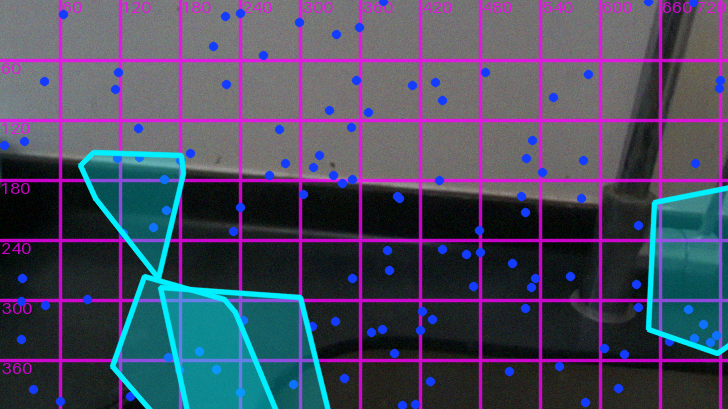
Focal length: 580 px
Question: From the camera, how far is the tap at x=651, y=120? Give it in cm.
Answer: 36.2 cm.

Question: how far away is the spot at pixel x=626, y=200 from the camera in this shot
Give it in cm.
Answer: 37.5 cm.

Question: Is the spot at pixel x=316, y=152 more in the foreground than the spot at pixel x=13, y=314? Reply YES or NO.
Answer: NO.

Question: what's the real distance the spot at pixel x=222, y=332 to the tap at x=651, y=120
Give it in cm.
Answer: 31.3 cm.

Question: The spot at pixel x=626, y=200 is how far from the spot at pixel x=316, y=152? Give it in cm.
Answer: 25.3 cm.

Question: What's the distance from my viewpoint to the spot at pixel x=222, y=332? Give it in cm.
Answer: 38.7 cm.

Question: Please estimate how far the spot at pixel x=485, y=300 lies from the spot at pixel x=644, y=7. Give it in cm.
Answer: 24.9 cm.

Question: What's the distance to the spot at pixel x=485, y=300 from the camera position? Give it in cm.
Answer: 42.0 cm.

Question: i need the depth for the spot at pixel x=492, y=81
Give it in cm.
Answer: 45.3 cm.

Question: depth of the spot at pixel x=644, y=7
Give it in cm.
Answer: 41.6 cm.

